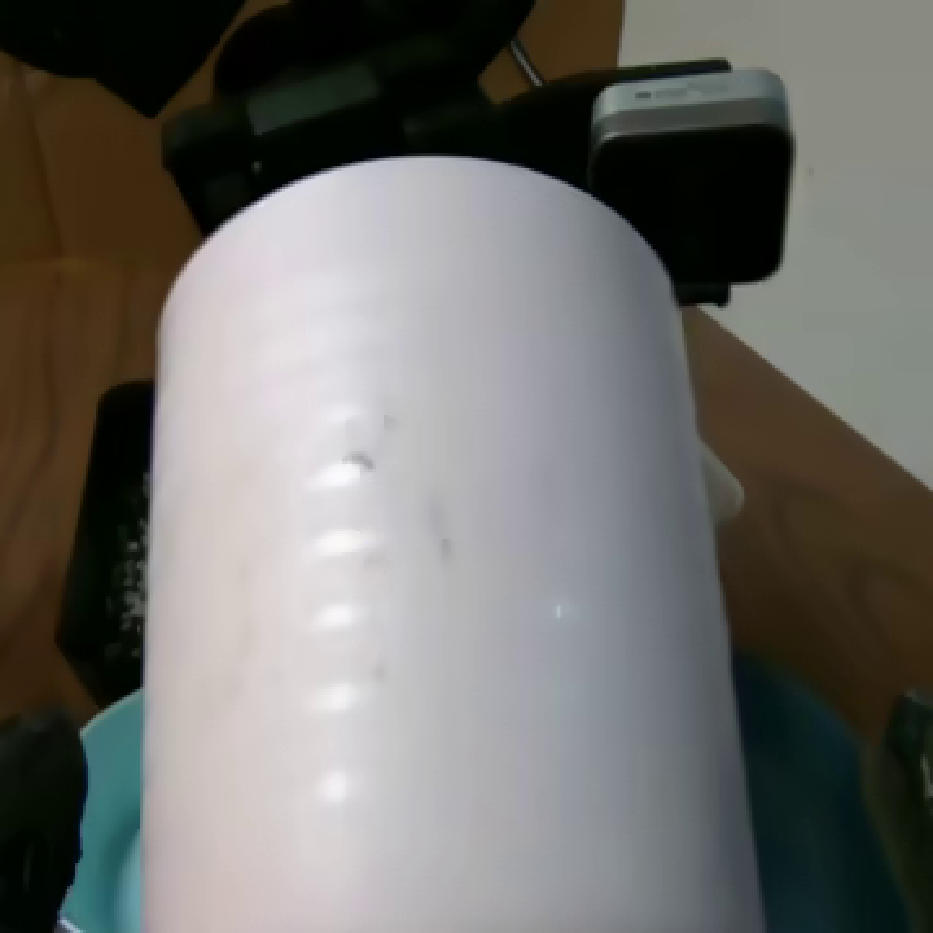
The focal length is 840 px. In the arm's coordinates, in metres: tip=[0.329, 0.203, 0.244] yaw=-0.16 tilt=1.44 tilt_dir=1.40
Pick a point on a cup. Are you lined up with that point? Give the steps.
Cup: at (449, 542)
Going straight down, the gripper lands at: (462, 772)
Offset right in the image ~ -0.002 m
Offset up in the image ~ 0.001 m
Image right, in the arm's axes = (cos(yaw), sin(yaw)) = (cos(-0.16), sin(-0.16)) = (0.987, -0.159)
Image up, in the arm's axes = (-sin(yaw), cos(yaw)) = (0.159, 0.987)
Move = offset right * image right + offset up * image up = -0.002 * (0.987, -0.159) + 0.001 * (0.159, 0.987) = (-0.002, 0.001) m
Target = tip + move = (0.329, 0.203) + (-0.002, 0.001) = (0.327, 0.204) m
Distance to move = sqrt((-0.002)**2 + 0.001**2) = 0.002 m
Lined up (within 0.02 m)? 0.002 < 0.02, so yes
